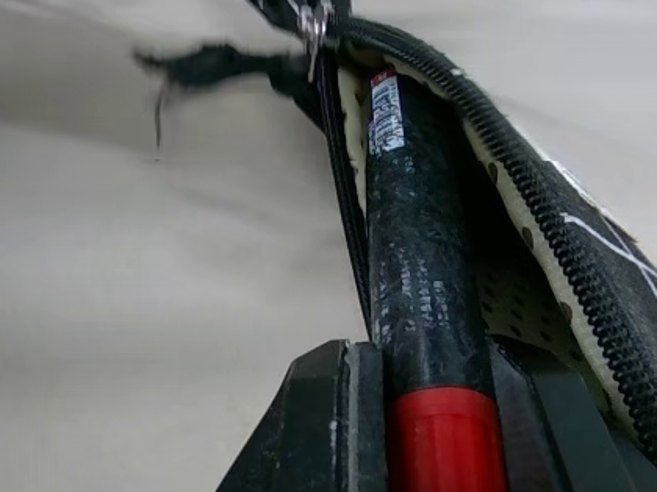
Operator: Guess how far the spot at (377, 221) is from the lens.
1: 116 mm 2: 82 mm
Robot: 1: 116 mm
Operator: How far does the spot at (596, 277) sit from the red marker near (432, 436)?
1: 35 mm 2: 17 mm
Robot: 1: 35 mm
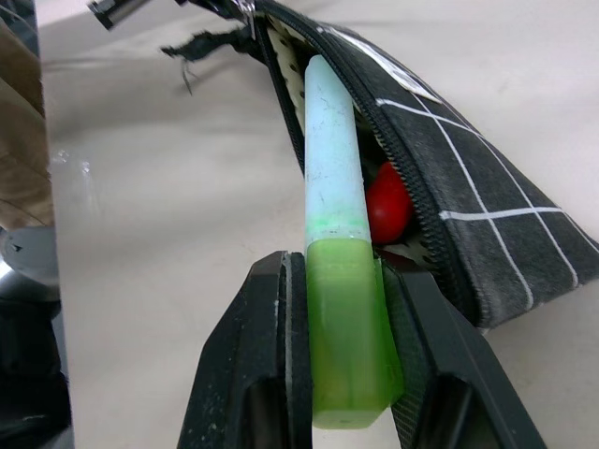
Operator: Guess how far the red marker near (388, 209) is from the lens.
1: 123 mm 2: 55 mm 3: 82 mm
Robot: 1: 123 mm
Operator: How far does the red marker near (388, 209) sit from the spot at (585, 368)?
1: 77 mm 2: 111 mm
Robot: 2: 111 mm
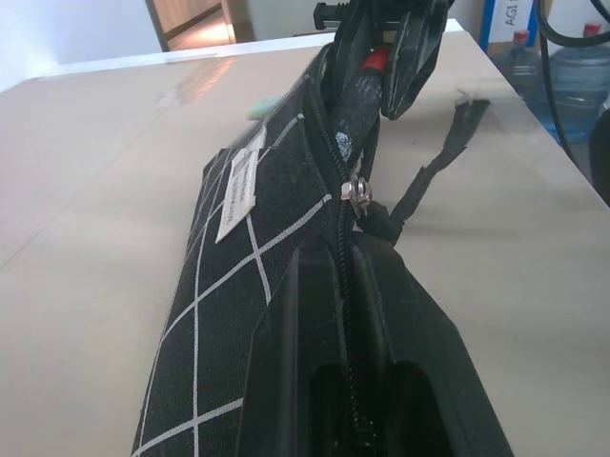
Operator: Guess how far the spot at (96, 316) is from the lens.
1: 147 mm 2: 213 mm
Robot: 2: 213 mm
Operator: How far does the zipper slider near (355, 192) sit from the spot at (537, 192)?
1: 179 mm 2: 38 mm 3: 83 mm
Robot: 1: 179 mm
